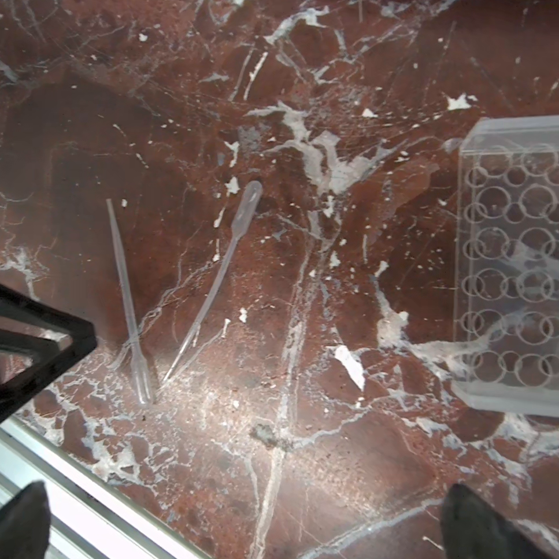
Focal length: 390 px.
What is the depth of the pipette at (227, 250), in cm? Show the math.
True size ≈ 11.7 cm
Edges: (186, 349), (257, 182)
Size in pixels = √((257 − 186)² + (349 − 182)²) = 181 px
Distance from the camera = focal length × true size ÷ size in pixels = 390 × 11.7 ÷ 181 = 25.2 cm
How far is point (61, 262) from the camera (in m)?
0.30
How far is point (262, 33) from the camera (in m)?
0.26
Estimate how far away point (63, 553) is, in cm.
29.1
